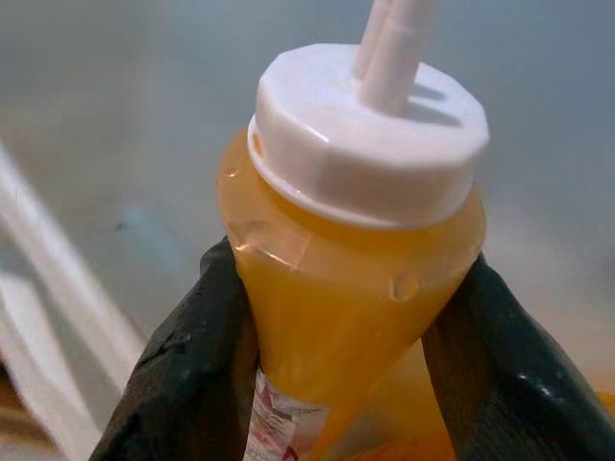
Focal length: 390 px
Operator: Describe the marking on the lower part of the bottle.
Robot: A partly visible red and white label
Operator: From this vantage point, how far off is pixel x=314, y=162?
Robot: 0.056 m
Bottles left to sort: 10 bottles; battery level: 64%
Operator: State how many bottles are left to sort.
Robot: There are 10 bottles left to sort.
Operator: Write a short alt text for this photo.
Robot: A close-up of an orange-yellow squeeze bottle with a white cap between dark gripper fingers.
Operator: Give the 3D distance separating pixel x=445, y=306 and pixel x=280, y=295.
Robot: 0.030 m
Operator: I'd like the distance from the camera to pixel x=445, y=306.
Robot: 0.068 m
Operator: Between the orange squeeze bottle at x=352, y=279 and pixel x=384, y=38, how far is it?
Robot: 0.035 m
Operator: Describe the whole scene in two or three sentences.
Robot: A squeeze bottle with orange-yellow contents and a white nozzle cap is seen close up between two dark gripper fingers. Behind it is a blurry grey surface, with a white strip running diagonally along the left side. Some orange areas are visible near the bottom and lower right.
